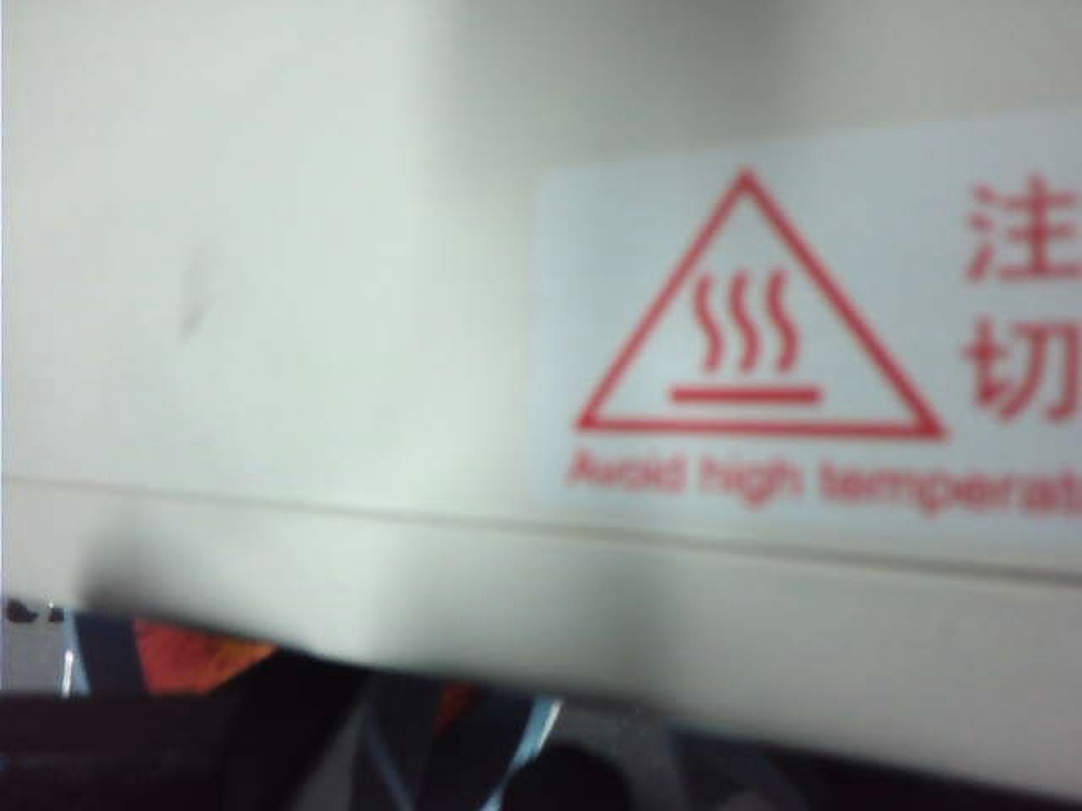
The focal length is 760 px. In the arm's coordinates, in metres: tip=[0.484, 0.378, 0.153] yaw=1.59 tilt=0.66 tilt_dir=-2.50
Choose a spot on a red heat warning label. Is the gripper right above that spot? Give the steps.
Red heat warning label: pixel (797, 323)
Spot straight below the gripper: (553, 550)
Gap right in the image ≈ 0.049 m
Gap up in the image ≈ 0.020 m
Image right, in the arm's axes = (cos(yaw), sin(yaw)) = (cos(1.59), sin(1.59)) = (-0.019, 1.000)
Image up, in the arm's axes = (-sin(yaw), cos(yaw)) = (-1.000, -0.019)
Move = gap right * image right + gap up * image up = 0.049 * (-0.019, 1.000) + 0.020 * (-1.000, -0.019) = (-0.021, 0.049) m
Goal = tip + move = (0.484, 0.378) + (-0.021, 0.049) = (0.463, 0.427) m
Length of the move = sqrt((-0.021)^2 + 0.049^2) = 0.053 m
Lined up (within 0.02 m)? 0.053 >= 0.02, so no
